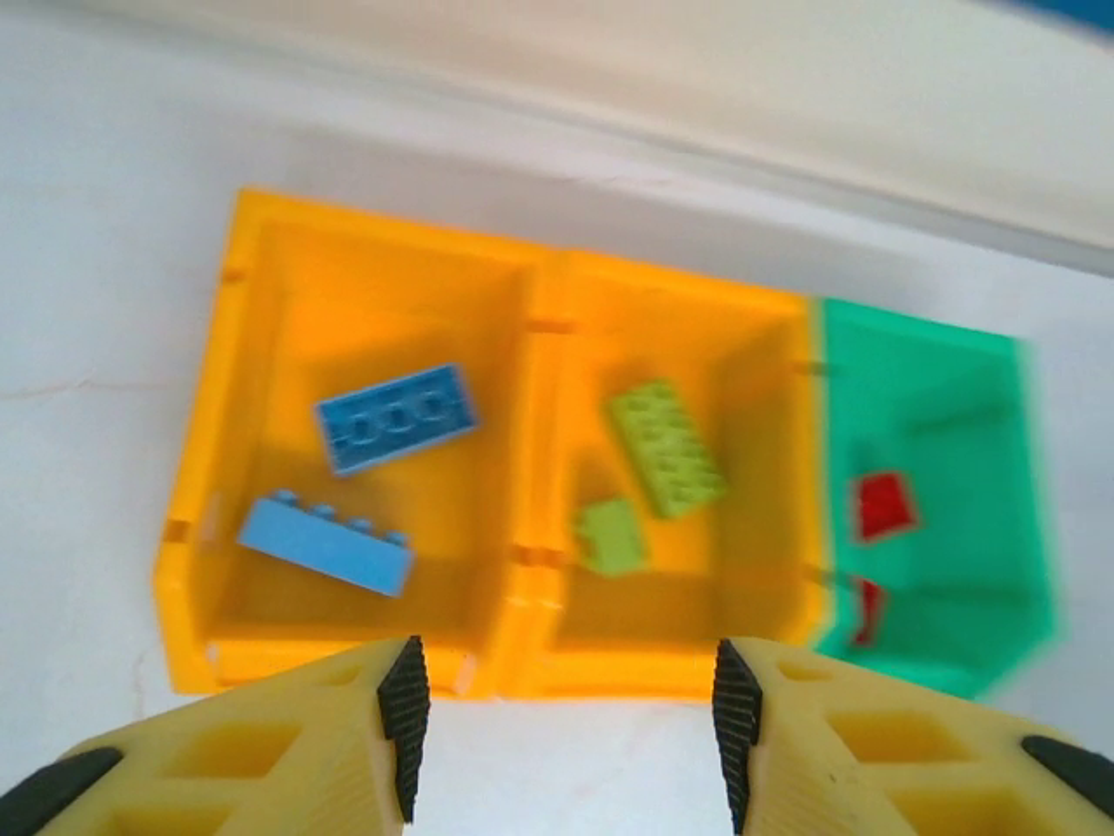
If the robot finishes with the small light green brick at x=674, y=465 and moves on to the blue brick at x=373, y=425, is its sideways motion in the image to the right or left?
Left
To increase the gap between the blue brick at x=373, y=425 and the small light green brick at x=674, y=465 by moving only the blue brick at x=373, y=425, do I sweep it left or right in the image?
Left
